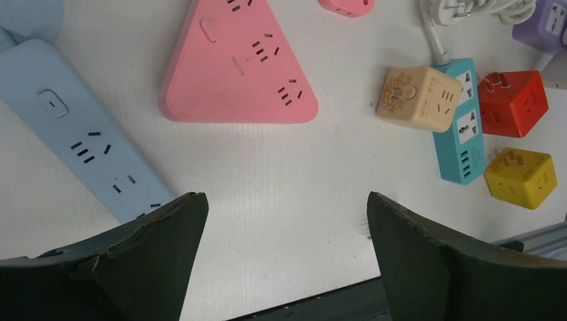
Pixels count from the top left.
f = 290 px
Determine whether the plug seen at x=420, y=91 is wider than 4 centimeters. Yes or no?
Yes.

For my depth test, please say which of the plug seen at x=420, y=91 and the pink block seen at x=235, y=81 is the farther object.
plug

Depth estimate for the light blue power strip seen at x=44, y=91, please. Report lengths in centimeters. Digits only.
19.3

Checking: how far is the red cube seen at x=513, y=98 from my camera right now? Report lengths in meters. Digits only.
0.322

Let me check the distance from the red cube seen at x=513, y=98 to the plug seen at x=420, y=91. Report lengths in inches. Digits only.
5.3

